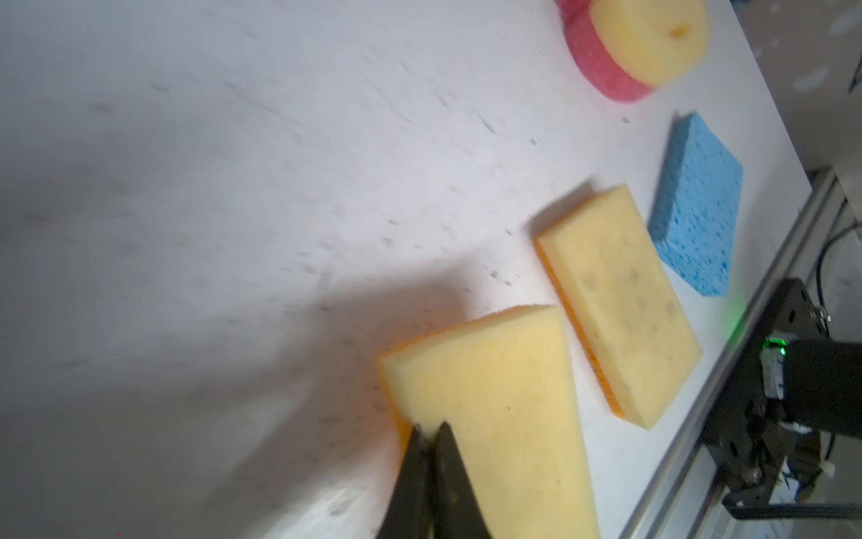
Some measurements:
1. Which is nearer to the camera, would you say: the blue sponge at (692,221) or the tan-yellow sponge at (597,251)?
the tan-yellow sponge
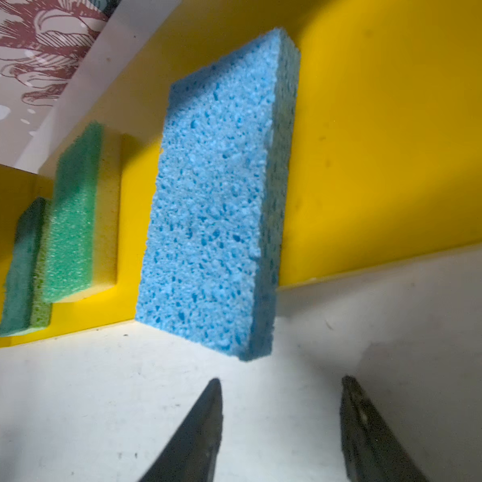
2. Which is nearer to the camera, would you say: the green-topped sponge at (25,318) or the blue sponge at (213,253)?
the blue sponge
